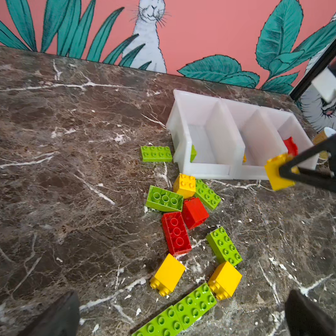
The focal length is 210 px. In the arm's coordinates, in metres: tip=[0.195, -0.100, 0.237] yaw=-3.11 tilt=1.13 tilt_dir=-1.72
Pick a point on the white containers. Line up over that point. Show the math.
White containers: at (211, 169)
Spot straight below the gripper: (116, 331)
Offset right in the image ≈ 0.138 m
Offset up in the image ≈ 0.252 m
Image right, in the arm's axes = (cos(yaw), sin(yaw)) = (cos(-3.11), sin(-3.11)) = (-1.000, -0.032)
Image up, in the arm's axes = (-sin(yaw), cos(yaw)) = (0.032, -1.000)
Move = offset right × image right + offset up × image up = 0.138 × (-1.000, -0.032) + 0.252 × (0.032, -1.000) = (-0.130, -0.256) m
New position = tip + move = (0.195, -0.100) + (-0.130, -0.256) = (0.065, -0.356) m
Length of the move = √((-0.130)² + (-0.256)²) = 0.287 m
Lined up before the move (within 0.02 m)? 0.287 ≥ 0.02, so no
